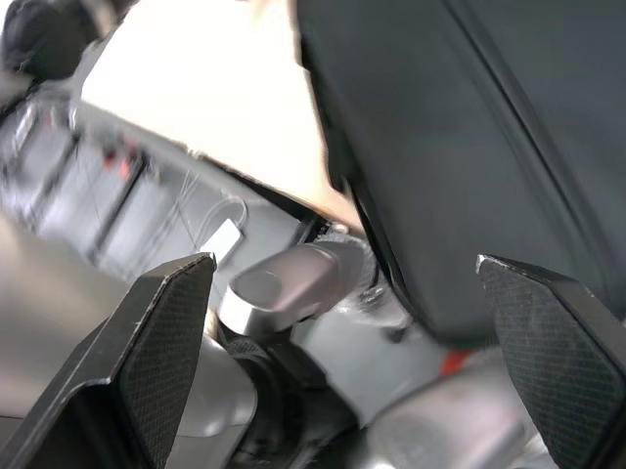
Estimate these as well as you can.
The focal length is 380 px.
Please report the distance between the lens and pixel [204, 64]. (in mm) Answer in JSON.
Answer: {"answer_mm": 447}
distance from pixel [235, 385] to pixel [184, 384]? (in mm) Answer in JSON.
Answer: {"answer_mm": 228}
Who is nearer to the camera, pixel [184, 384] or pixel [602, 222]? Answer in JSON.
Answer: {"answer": "pixel [184, 384]"}
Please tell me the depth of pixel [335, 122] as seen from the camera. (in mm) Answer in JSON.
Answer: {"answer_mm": 276}
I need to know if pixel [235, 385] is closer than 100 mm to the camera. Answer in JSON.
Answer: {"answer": false}
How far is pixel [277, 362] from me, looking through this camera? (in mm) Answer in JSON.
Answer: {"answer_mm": 363}
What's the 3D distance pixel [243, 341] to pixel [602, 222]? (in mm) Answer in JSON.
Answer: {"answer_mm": 295}
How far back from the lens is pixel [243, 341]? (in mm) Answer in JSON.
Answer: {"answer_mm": 364}
